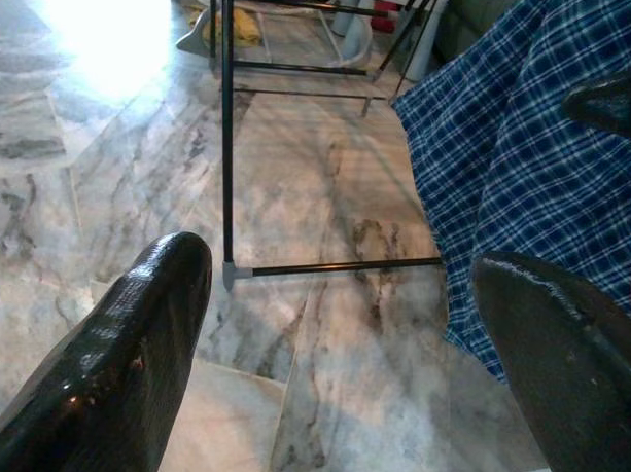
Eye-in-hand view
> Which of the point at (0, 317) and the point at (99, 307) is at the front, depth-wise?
The point at (99, 307)
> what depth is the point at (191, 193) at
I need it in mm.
950 millimetres
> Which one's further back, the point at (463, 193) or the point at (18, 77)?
The point at (18, 77)
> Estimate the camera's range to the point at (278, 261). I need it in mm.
885 millimetres
